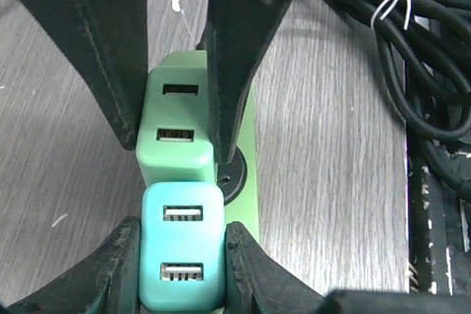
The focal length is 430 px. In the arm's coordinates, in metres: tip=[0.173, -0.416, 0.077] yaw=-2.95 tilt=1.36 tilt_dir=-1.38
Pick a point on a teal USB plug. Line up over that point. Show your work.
Teal USB plug: at (183, 221)
Going straight down, the gripper lands at: (180, 230)
Error right in the image: about 0.002 m
Error up in the image: about -0.004 m
Image right, in the arm's axes = (cos(yaw), sin(yaw)) = (cos(-2.95), sin(-2.95)) = (-0.982, -0.190)
Image up, in the arm's axes = (-sin(yaw), cos(yaw)) = (0.190, -0.982)
Move = error right * image right + error up * image up = 0.002 * (-0.982, -0.190) + (-0.004) * (0.190, -0.982) = (-0.003, 0.004) m
Target = tip + move = (0.173, -0.416) + (-0.003, 0.004) = (0.170, -0.412) m
Distance to move = sqrt((-0.003)^2 + 0.004^2) = 0.005 m
Lined up before moving (within 0.02 m)? 0.005 < 0.02, so yes
